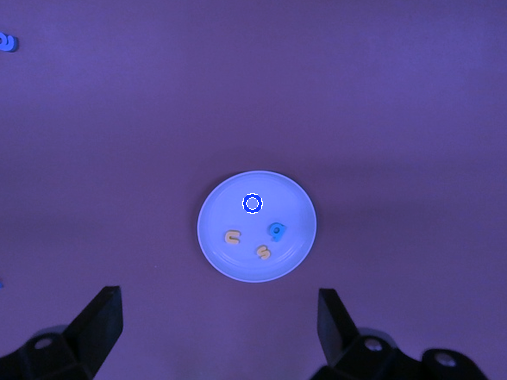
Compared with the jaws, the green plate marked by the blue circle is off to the right.
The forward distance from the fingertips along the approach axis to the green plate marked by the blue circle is 40 cm.
